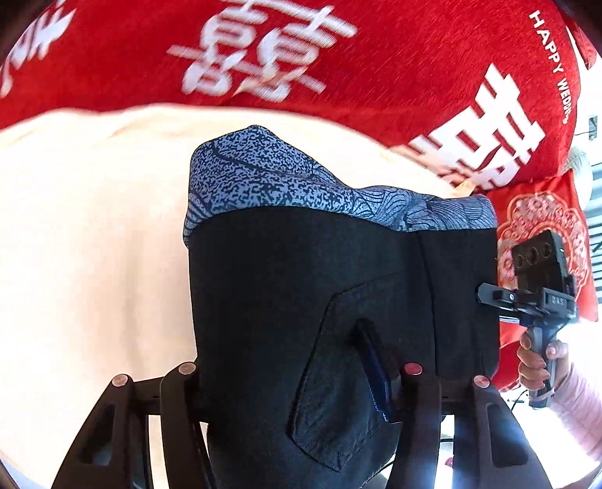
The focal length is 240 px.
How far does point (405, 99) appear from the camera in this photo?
0.254 m

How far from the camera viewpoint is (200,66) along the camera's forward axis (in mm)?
185

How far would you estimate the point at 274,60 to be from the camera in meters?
0.196

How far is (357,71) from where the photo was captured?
0.216 metres

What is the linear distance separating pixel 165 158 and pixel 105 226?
0.296ft

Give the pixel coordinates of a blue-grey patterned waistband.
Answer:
[284,177]

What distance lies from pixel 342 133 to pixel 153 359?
0.341 m

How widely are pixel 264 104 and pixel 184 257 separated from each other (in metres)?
0.190

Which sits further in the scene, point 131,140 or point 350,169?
point 350,169

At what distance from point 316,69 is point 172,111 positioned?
162mm

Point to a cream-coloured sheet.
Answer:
(85, 227)

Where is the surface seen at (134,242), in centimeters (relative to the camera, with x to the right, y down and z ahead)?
(-14.8, -0.4, 17.8)

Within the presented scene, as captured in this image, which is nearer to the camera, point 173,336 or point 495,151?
point 173,336

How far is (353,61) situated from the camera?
0.663 ft

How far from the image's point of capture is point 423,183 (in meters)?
0.409

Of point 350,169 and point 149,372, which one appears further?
point 350,169

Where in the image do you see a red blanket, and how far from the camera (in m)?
[378,64], 0.204 m

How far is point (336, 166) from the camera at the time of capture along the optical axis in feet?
0.993

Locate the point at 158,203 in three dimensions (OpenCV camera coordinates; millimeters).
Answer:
(-132, -40, 195)

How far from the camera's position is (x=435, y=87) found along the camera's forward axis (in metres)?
0.234

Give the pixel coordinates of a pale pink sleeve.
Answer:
(584, 406)

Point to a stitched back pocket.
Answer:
[339, 383]
